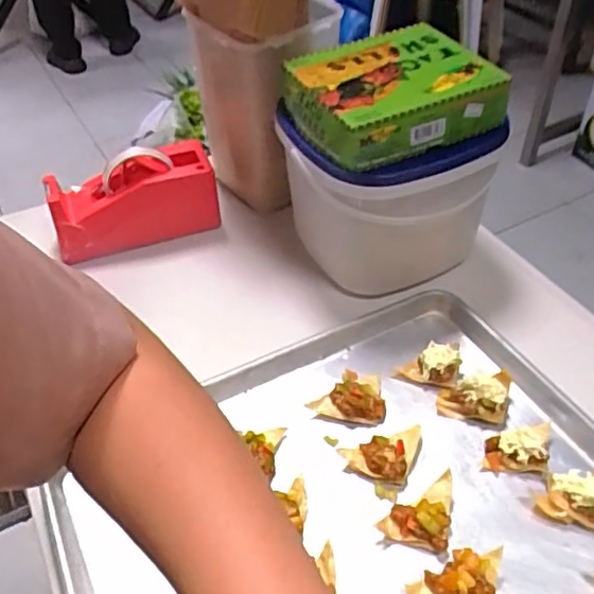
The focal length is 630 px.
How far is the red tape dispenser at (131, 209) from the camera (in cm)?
78.0
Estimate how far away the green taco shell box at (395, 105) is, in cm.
63.1
